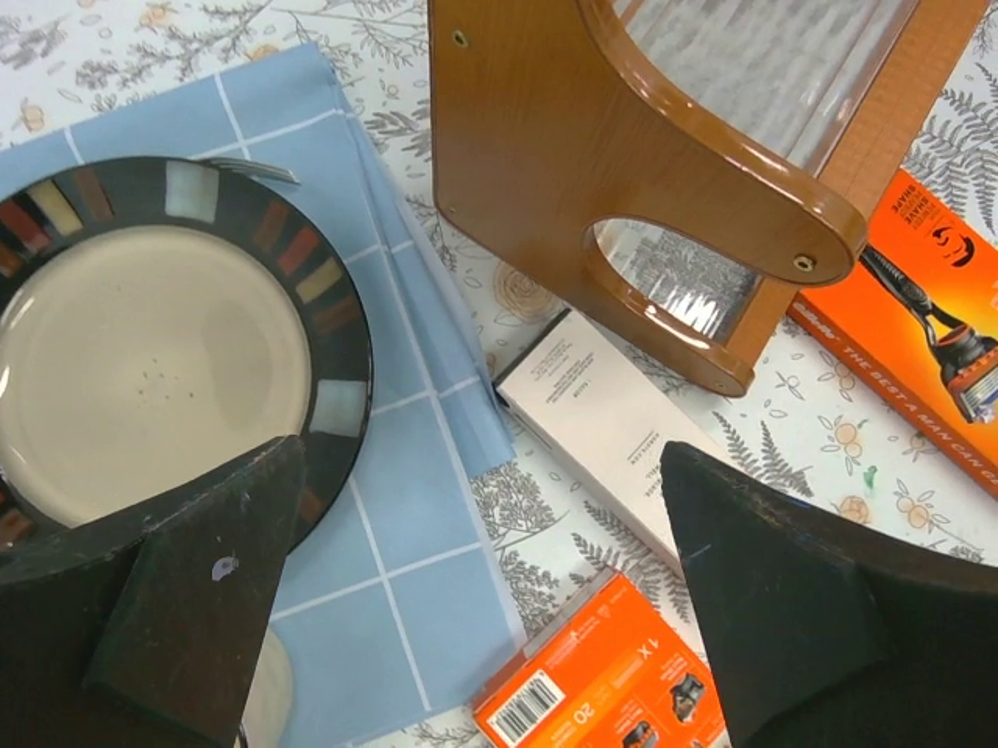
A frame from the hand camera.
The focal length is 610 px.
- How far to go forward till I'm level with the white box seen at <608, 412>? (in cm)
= 9.8
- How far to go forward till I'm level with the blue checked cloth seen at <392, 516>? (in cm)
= 6.5
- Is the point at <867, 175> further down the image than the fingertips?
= no
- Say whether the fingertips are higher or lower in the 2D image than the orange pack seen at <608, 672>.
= higher
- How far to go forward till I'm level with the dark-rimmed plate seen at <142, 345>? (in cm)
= 12.8
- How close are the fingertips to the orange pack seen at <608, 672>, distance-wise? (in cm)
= 19.7
